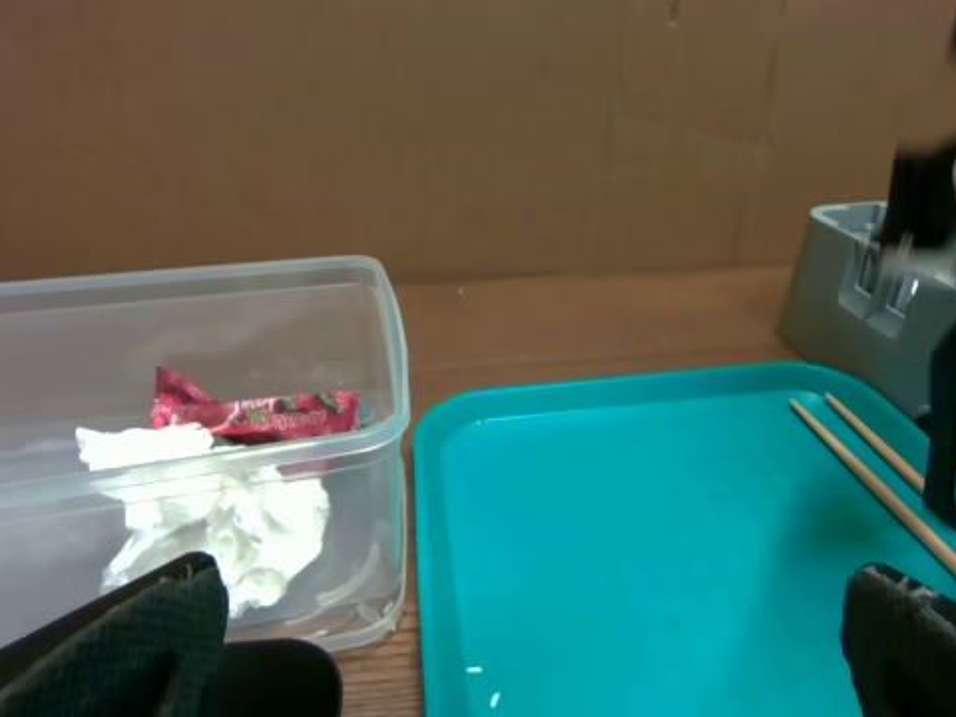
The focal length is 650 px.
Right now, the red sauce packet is 27.4cm from the gripper tips.
